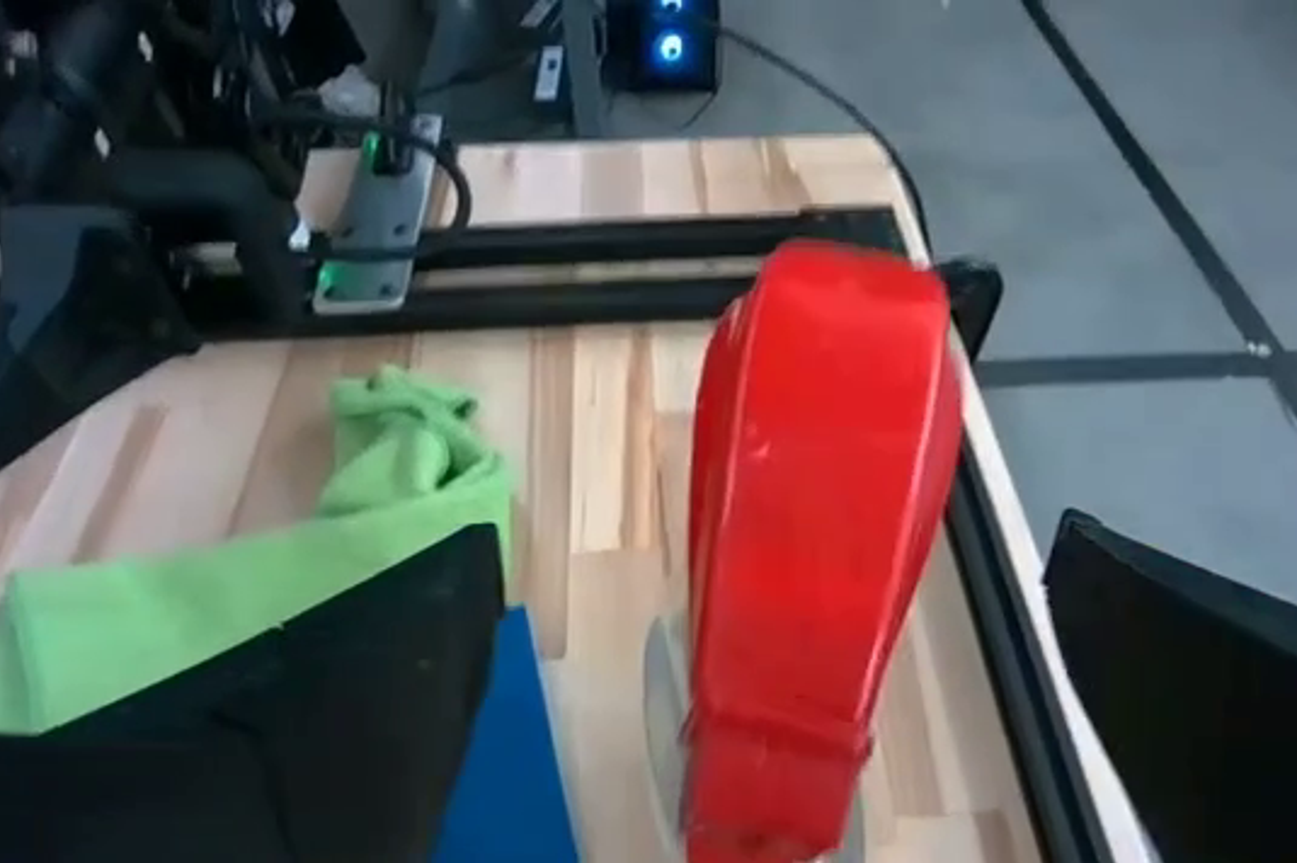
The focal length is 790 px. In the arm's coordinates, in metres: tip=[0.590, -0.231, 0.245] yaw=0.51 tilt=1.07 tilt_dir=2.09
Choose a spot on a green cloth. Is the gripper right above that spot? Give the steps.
Green cloth: at (100, 629)
Going straight down, the gripper lands at: (791, 566)
Error right in the image ≈ -0.284 m
Error up in the image ≈ 0.100 m, ignoring height (the point only appears below the landing spot because of the viewpoint)
Image right, in the arm's axes = (cos(yaw), sin(yaw)) = (cos(0.51), sin(0.51)) = (0.873, 0.488)
Image up, in the arm's axes = (-sin(yaw), cos(yaw)) = (-0.488, 0.873)
Move = error right · image right + error up · image up = -0.284 · (0.873, 0.488) + 0.100 · (-0.488, 0.873) = (-0.297, -0.051) m
Target = tip + move = (0.590, -0.231) + (-0.297, -0.051) = (0.293, -0.282) m
Length of the move = √((-0.297)² + (-0.051)²) = 0.301 m
Lined up (within 0.02 m)? 0.301 ≥ 0.02, so no
